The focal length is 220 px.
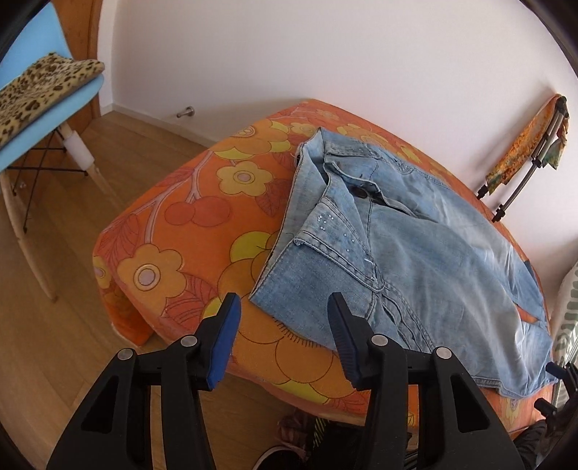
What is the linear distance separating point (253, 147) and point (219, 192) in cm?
11.2

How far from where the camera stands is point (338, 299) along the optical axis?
0.104 meters

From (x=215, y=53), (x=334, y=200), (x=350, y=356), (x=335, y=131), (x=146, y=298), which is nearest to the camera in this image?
(x=350, y=356)

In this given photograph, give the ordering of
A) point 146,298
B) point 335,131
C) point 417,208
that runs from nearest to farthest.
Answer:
1. point 146,298
2. point 417,208
3. point 335,131

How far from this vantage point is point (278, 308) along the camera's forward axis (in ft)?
0.507

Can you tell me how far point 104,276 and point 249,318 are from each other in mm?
183

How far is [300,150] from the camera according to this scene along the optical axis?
244 mm

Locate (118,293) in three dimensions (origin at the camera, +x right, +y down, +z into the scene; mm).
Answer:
(-221, 75, 221)

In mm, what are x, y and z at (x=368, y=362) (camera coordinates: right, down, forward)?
(28, 44, 66)

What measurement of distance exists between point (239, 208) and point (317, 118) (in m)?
0.339

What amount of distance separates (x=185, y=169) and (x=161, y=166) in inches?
24.91

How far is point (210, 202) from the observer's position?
0.219 metres

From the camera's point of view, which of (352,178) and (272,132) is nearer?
(352,178)

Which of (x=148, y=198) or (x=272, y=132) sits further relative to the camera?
(x=272, y=132)

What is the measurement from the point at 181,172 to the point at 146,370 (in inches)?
9.09

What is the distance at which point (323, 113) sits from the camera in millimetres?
485

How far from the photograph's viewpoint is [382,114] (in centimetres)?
52.8

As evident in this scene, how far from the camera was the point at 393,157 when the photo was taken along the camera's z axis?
39.1 centimetres

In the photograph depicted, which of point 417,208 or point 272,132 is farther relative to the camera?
point 272,132

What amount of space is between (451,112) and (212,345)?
69.6 cm

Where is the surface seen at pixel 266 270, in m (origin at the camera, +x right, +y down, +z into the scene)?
(-0.017, 0.026, 0.164)

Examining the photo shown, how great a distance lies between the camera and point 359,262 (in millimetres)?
174

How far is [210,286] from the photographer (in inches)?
6.46
